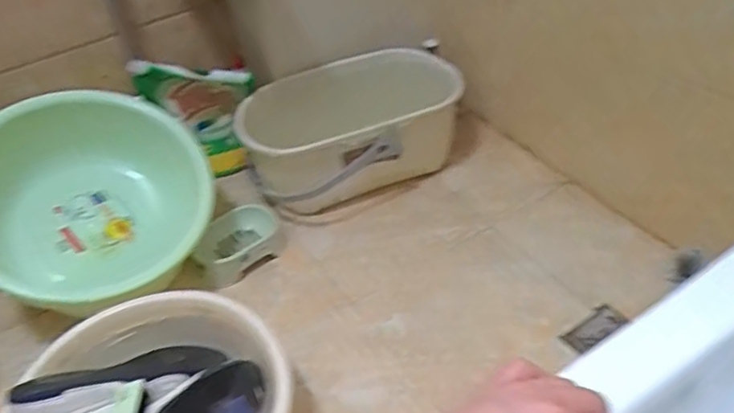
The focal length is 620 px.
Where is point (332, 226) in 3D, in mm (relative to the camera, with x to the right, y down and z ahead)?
(-62, 36, 1130)

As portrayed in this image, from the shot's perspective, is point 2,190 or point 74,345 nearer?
point 74,345

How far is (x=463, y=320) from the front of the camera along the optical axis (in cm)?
97.1

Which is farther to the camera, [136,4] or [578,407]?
[136,4]

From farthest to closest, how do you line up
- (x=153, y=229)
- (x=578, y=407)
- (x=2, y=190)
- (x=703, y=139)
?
(x=153, y=229), (x=2, y=190), (x=703, y=139), (x=578, y=407)

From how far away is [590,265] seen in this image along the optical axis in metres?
0.987

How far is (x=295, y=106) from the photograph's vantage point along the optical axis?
3.835ft

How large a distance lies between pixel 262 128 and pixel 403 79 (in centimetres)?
28.5

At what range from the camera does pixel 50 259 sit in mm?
1013

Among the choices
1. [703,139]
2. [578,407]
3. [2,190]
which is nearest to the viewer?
[578,407]

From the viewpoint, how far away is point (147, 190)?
111.0cm

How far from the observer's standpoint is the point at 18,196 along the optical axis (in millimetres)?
1009

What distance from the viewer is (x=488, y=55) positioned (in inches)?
47.17

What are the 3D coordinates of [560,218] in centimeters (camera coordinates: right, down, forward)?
(33.2, 2.0, 106.5)

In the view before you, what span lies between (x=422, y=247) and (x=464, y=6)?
549 mm

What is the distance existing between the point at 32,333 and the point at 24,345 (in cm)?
2.1

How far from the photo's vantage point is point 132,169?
3.550 feet

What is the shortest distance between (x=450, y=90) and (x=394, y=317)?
0.415m

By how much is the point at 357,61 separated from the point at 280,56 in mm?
504

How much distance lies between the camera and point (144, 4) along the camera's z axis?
1084 millimetres

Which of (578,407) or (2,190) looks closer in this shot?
(578,407)

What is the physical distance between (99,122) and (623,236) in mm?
880

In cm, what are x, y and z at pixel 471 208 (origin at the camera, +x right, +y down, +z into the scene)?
(18.8, 0.4, 111.3)
